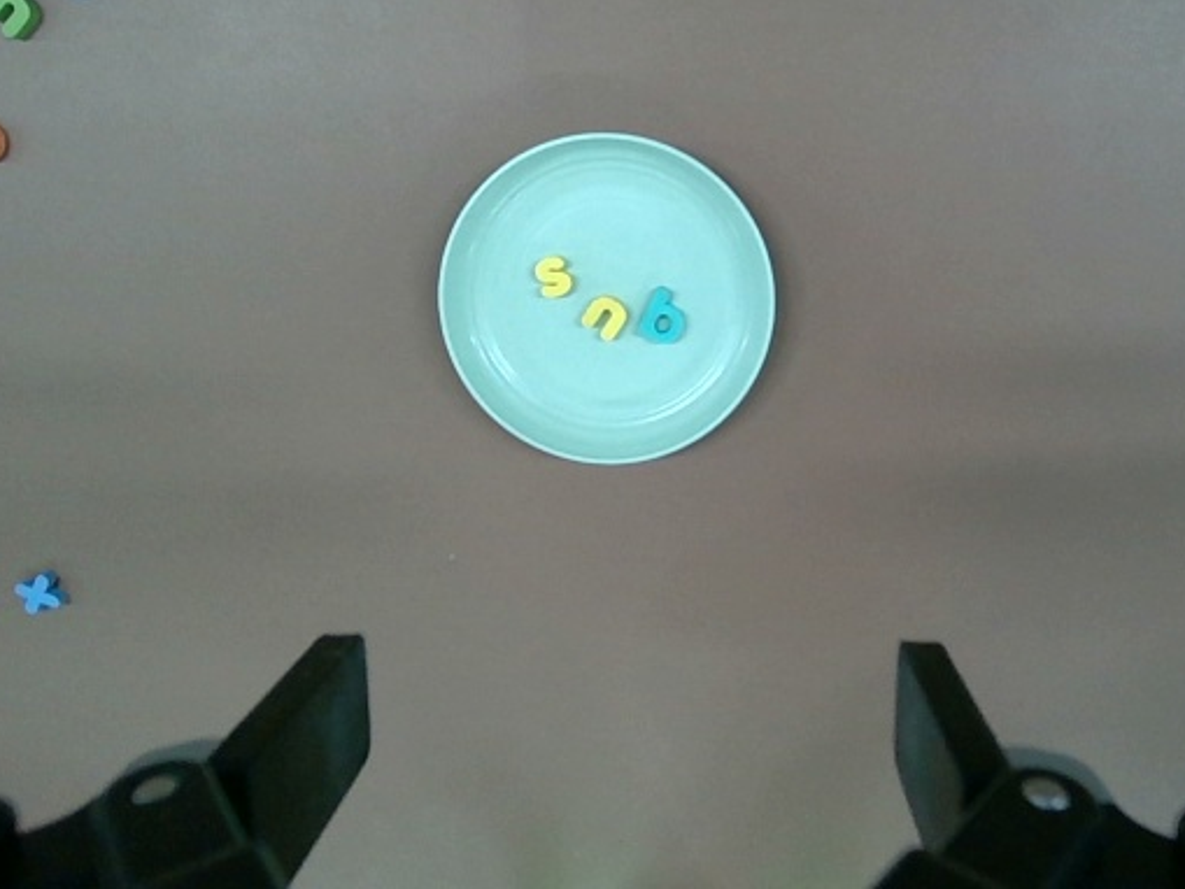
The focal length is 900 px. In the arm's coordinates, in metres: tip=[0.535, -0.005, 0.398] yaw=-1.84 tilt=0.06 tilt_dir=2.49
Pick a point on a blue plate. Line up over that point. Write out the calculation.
Blue plate: at (639, 219)
Where the gripper would land: (690, 319)
Gap right in the picture ≈ -0.029 m
Gap up in the picture ≈ 0.061 m
Picture right, in the arm's axes = (cos(yaw), sin(yaw)) = (cos(-1.84), sin(-1.84)) = (-0.266, -0.964)
Picture up, in the arm's axes = (-sin(yaw), cos(yaw)) = (0.964, -0.266)
Move = gap right · picture right + gap up · picture up = -0.029 · (-0.266, -0.964) + 0.061 · (0.964, -0.266) = (0.067, 0.012) m
Target = tip + move = (0.535, -0.005) + (0.067, 0.012) = (0.602, 0.007) m
Length of the move = √(0.067² + 0.012²) = 0.068 m
Already lined up (within 0.02 m)? 0.068 ≥ 0.02, so no
